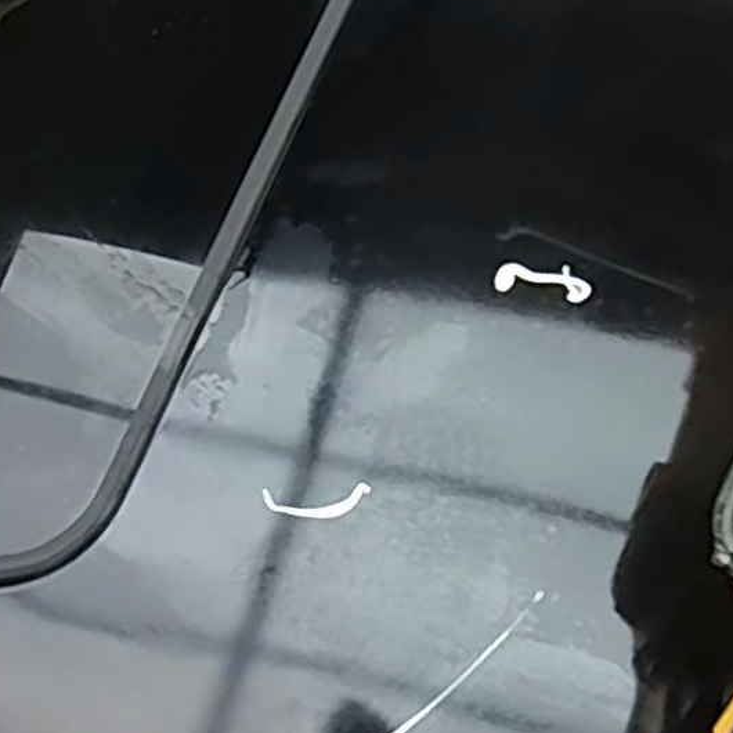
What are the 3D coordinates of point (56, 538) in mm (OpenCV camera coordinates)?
(-136, 76, 380)

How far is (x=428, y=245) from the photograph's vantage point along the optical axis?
438 millimetres

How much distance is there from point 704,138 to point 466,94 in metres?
0.12

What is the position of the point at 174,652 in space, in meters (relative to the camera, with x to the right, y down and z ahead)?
(-0.082, 0.122, 0.371)

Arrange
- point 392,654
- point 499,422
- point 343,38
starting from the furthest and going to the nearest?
point 343,38 > point 499,422 > point 392,654

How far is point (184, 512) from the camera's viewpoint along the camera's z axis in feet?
1.26

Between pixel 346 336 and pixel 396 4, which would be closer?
pixel 346 336

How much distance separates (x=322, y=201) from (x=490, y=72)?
4.39 inches

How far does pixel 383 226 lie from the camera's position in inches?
17.43

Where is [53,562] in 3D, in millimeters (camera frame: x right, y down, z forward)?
(-137, 86, 378)

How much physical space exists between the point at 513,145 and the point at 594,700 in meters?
0.26

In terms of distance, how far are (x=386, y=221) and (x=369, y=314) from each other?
53 millimetres

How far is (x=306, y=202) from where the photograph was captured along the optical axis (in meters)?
0.45

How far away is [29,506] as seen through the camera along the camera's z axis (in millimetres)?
381

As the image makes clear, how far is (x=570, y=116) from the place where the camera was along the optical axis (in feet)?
1.49

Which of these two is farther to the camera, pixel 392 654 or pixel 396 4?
pixel 396 4

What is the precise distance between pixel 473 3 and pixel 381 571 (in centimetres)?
31.1

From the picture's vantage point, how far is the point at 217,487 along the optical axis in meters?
0.39

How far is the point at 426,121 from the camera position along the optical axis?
46.7 centimetres

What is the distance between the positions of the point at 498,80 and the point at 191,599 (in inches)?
11.70

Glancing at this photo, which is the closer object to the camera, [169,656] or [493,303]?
[169,656]

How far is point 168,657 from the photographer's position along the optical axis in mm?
371

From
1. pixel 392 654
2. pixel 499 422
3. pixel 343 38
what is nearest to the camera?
pixel 392 654
